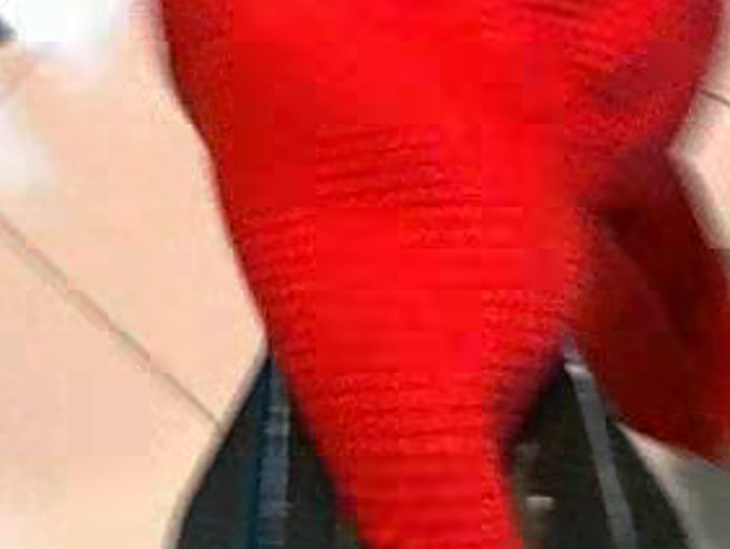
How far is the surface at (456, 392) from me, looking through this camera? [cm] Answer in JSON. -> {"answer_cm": 7.0}
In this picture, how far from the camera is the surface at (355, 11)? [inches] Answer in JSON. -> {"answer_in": 3.3}
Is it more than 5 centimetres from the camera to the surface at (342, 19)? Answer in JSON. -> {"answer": true}
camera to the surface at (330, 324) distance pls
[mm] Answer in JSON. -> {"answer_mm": 72}
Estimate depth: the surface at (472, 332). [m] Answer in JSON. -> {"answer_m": 0.071}
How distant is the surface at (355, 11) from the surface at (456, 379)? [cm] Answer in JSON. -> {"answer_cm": 3.1}
